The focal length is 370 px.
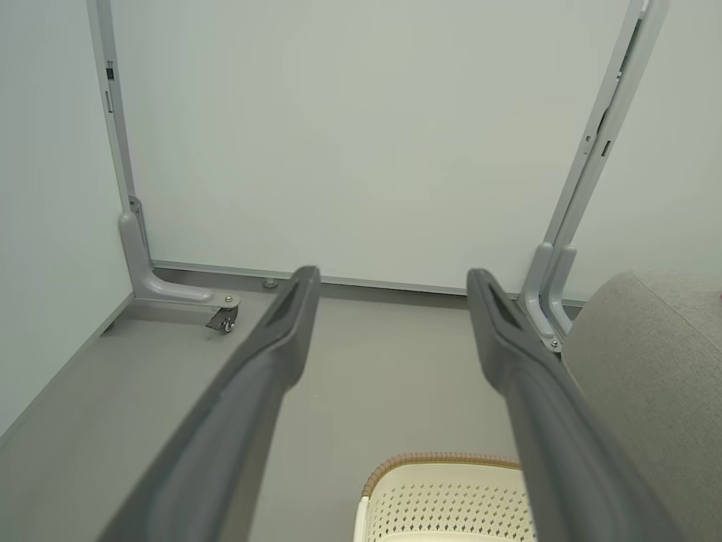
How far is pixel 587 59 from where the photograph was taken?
67.5 cm

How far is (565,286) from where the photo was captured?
3.102 feet

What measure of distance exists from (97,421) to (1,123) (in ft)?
1.532

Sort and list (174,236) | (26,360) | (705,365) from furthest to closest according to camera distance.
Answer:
(174,236), (26,360), (705,365)

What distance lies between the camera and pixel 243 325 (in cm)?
84.7

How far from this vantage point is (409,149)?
76.4cm

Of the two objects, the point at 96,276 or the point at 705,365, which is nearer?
the point at 705,365

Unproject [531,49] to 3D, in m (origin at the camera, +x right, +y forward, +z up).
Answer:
(0.326, 0.667, 0.424)

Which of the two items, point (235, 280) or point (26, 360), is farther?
point (235, 280)

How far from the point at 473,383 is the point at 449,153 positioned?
0.491 meters

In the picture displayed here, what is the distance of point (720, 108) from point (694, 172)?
145 mm

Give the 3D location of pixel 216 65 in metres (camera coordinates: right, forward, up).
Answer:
(-0.265, 0.677, 0.380)

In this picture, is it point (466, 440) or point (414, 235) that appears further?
point (414, 235)

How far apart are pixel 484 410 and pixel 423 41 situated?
2.339ft

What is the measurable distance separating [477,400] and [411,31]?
720mm

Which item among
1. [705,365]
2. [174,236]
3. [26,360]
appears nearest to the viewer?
[705,365]

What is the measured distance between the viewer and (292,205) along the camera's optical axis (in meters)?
0.826

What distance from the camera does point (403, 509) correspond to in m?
0.490

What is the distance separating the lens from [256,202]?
2.695 feet

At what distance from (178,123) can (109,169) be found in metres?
0.161

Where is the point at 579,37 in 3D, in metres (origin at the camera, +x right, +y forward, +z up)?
(0.417, 0.655, 0.447)

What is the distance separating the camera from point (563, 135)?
0.750 metres

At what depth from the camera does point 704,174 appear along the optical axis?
79.0cm
